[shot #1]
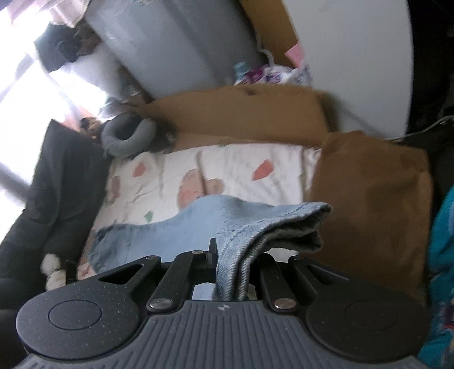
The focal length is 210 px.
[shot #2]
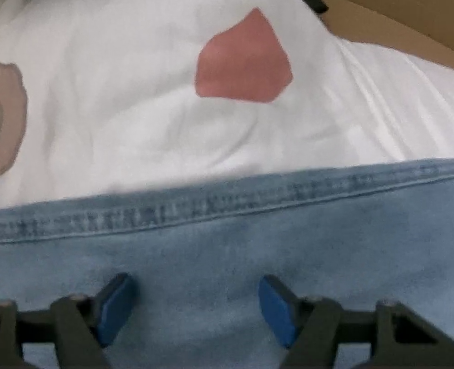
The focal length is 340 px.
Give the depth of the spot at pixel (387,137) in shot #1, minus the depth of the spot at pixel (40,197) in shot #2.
252 mm
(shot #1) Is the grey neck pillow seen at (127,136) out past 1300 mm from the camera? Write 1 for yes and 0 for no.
0
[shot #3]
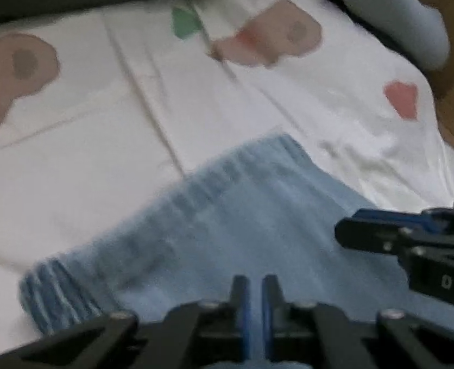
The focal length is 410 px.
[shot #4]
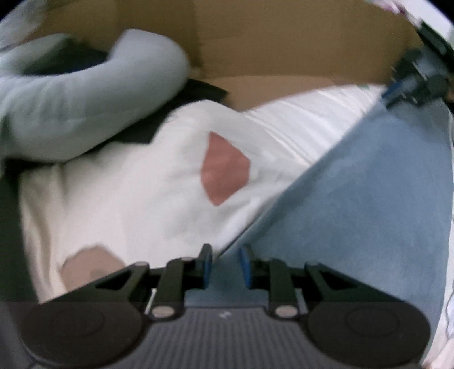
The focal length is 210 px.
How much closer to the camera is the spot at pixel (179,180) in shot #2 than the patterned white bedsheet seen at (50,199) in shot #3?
63 mm
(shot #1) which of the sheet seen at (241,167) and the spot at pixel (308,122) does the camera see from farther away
the sheet seen at (241,167)
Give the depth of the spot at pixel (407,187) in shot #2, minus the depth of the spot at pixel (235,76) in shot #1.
-507 mm
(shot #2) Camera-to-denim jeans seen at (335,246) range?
164 mm
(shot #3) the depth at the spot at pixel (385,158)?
408 mm
